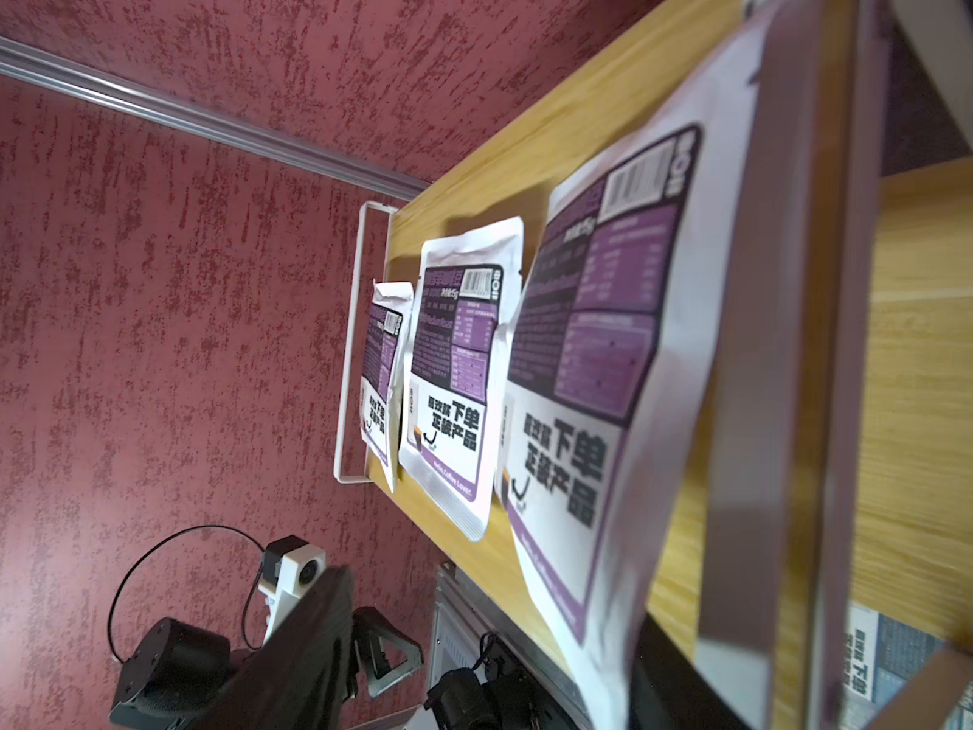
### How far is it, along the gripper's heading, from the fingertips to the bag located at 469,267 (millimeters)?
Estimated 124 millimeters.

